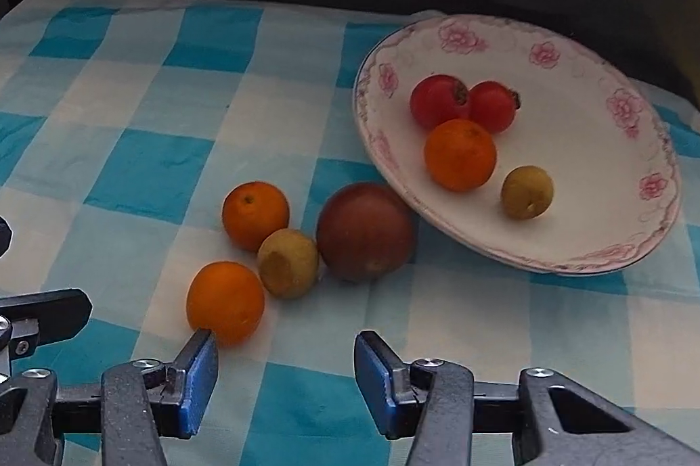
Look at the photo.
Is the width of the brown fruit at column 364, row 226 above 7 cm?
No.
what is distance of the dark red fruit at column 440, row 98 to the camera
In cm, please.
About 23.7 cm.
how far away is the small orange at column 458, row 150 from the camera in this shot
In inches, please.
About 8.6 in.
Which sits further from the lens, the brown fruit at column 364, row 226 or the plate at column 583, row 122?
The plate.
